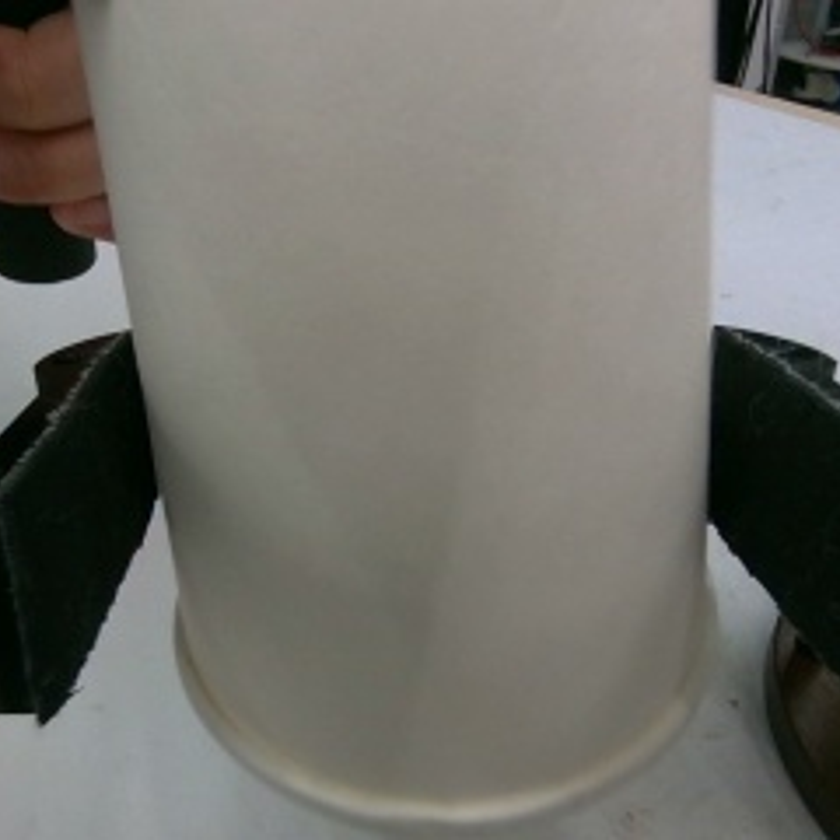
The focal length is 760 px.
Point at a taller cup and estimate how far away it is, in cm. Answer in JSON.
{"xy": [407, 169], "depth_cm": 6.7}
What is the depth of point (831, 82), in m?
2.139
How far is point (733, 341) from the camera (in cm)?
10.0
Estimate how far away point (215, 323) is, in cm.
7.7
